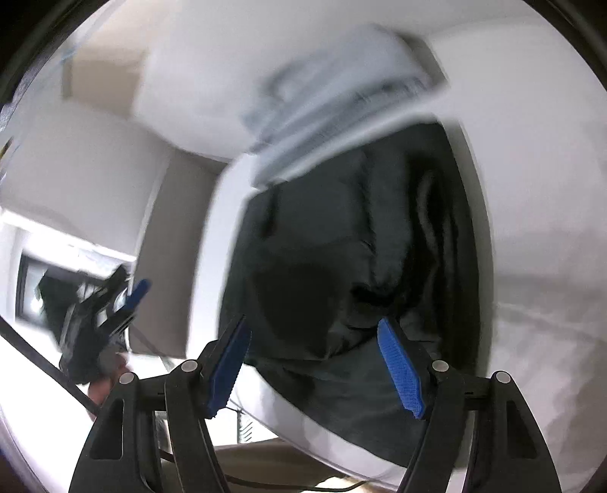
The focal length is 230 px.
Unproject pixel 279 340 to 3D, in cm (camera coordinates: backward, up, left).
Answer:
(-20.0, -7.3, 2.6)

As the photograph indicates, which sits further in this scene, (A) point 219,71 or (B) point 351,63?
(A) point 219,71

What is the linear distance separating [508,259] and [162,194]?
0.776 metres

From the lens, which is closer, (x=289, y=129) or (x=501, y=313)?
(x=501, y=313)

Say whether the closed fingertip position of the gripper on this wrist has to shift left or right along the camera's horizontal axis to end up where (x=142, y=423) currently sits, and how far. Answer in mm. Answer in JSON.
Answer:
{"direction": "left", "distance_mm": 57}

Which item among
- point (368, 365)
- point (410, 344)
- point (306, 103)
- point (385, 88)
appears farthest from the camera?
point (306, 103)

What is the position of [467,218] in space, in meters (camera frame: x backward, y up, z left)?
(-0.137, 0.029, -0.114)

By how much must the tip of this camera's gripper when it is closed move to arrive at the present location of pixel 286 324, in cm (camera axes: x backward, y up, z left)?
(-7.1, -2.1, 2.0)

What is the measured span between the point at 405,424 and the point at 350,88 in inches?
13.79

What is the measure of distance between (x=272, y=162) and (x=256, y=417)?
1.249 feet

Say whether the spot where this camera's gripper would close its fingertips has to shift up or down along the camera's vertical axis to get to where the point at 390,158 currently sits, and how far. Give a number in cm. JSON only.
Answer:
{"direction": "up", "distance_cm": 11.9}

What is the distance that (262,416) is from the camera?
251 mm

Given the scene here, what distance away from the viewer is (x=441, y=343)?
0.391 feet

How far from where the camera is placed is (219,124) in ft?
1.674

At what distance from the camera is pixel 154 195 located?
1.895 feet

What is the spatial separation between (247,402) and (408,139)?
36.9 cm

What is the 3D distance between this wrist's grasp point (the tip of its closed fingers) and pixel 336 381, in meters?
0.082

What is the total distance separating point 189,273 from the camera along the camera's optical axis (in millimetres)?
623

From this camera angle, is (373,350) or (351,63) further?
(351,63)

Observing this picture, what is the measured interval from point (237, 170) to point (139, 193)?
16.35 inches

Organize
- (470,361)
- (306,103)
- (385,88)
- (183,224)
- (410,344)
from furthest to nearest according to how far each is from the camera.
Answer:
(183,224) → (306,103) → (385,88) → (470,361) → (410,344)

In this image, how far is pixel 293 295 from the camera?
204mm

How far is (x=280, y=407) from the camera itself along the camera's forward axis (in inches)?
9.27

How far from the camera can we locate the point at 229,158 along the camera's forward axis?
2.114ft

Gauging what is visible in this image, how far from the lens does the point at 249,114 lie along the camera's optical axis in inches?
15.07

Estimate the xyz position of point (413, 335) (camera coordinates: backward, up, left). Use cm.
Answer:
(-12.8, -4.7, -6.5)

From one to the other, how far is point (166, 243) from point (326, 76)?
58.9 centimetres
